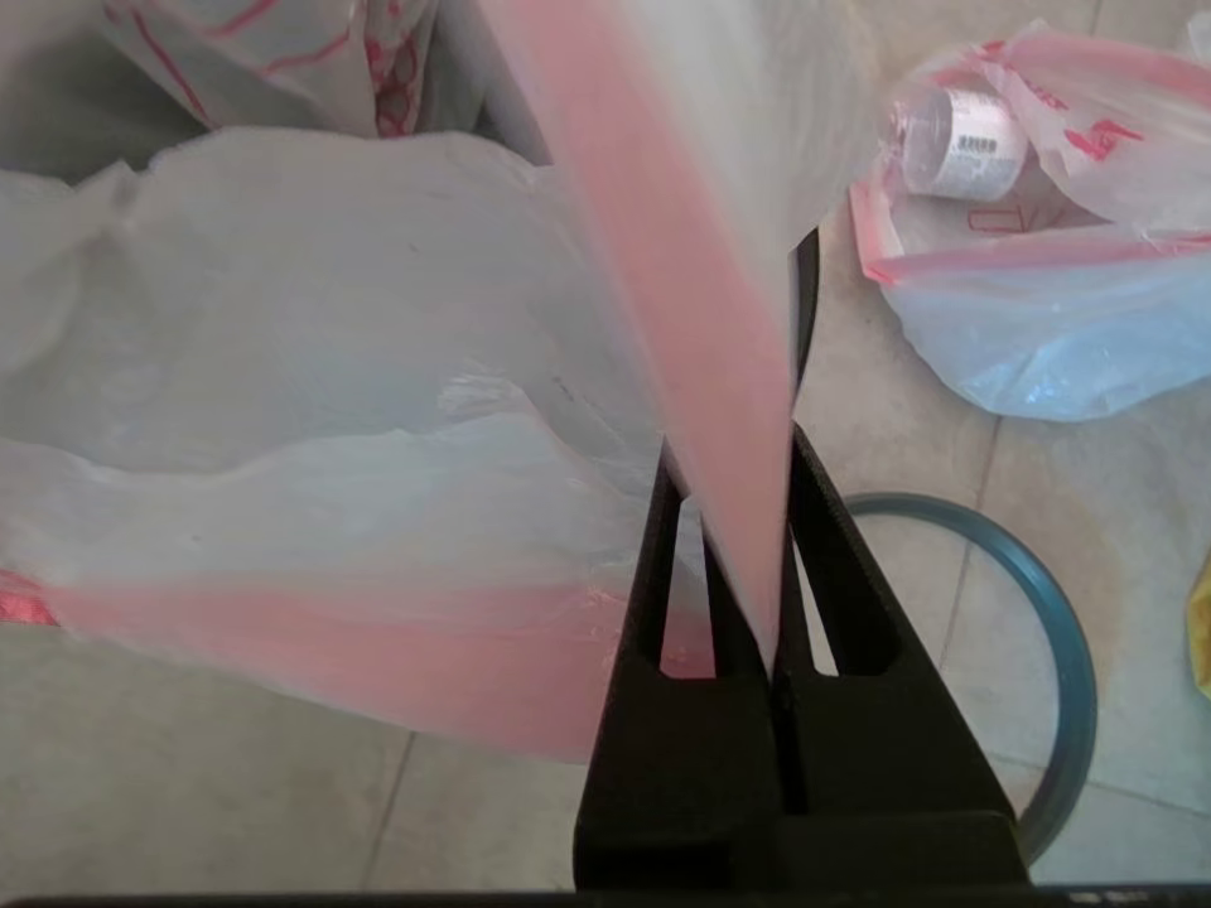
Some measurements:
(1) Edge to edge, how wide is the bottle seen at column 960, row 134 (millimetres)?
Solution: 77 mm
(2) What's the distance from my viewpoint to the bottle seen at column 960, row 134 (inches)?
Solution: 18.8 in
